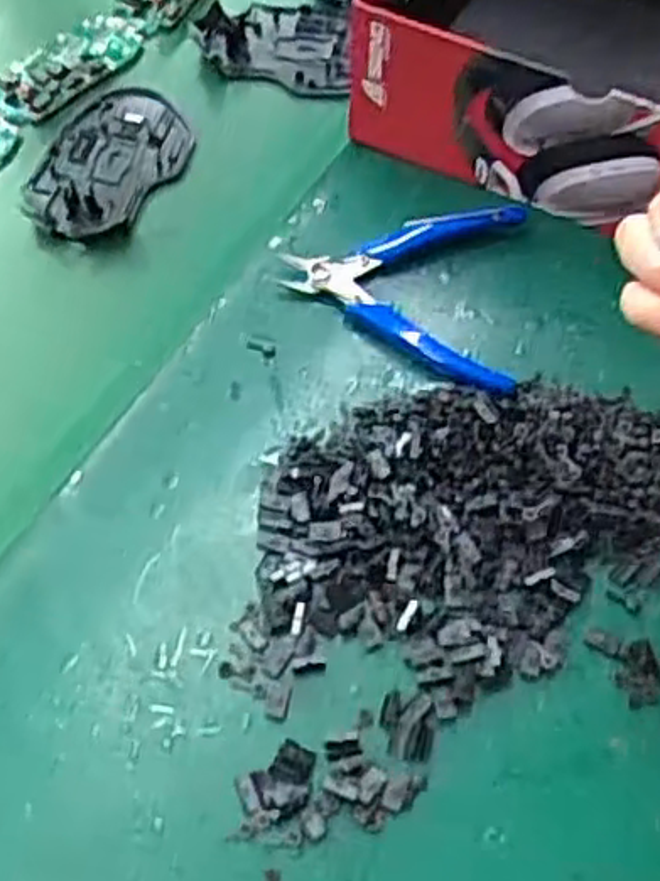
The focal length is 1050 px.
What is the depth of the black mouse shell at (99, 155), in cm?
57.4
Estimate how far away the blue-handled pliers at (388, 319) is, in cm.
51.7
